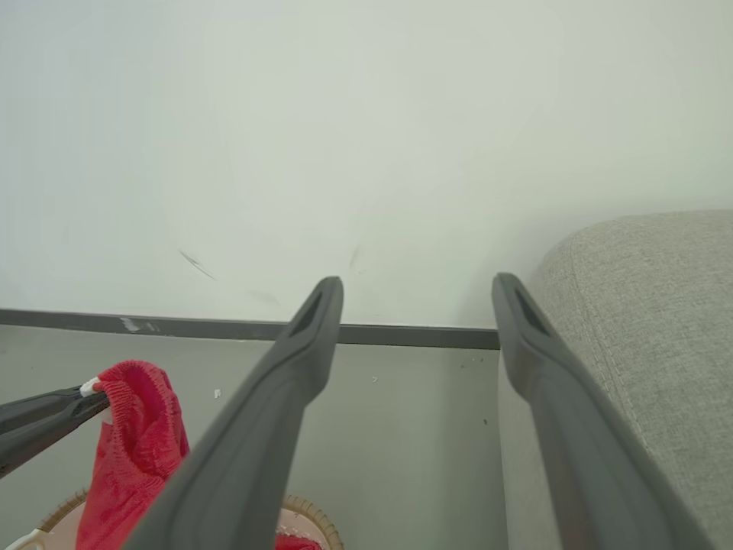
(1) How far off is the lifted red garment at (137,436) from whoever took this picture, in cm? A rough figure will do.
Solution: 27
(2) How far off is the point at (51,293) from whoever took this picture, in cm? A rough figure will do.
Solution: 71
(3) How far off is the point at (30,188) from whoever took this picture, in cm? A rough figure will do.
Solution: 56
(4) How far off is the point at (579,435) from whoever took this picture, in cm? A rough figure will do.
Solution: 6
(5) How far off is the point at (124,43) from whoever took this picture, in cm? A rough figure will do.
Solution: 40
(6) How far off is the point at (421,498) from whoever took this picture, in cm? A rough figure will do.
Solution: 45
